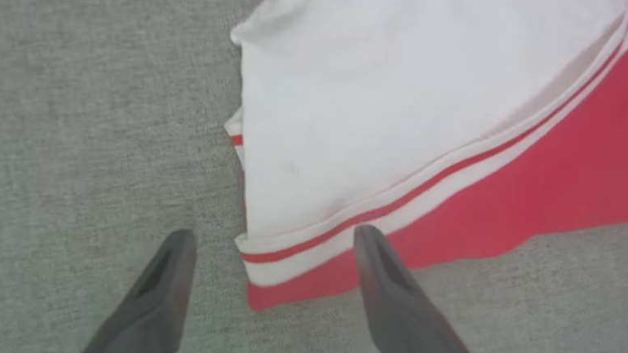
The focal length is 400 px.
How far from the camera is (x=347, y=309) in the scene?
0.149m

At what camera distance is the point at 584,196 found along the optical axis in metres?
0.171

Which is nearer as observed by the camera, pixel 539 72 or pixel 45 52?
pixel 45 52

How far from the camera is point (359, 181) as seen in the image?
5.93 inches

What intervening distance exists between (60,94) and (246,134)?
67 millimetres

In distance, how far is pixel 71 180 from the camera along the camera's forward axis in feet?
0.444

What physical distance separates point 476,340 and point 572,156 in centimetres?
8.5

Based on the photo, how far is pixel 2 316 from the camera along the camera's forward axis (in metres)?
0.127

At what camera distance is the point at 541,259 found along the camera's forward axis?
165mm

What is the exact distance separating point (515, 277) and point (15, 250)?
0.618 feet

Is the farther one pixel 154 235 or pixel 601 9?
pixel 601 9

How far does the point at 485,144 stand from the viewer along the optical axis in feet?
0.525

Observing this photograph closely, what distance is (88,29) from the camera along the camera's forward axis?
143 mm

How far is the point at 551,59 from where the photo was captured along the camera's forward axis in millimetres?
169

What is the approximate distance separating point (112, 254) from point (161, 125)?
0.160ft

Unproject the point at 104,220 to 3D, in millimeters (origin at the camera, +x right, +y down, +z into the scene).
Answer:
(-73, 15, 136)

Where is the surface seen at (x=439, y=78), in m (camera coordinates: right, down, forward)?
(0.048, -0.037, 0.159)

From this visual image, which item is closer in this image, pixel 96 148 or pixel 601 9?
pixel 96 148

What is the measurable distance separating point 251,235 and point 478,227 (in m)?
0.089

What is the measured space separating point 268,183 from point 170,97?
4.6 cm

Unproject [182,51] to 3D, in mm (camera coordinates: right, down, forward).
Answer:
(-48, -45, 147)
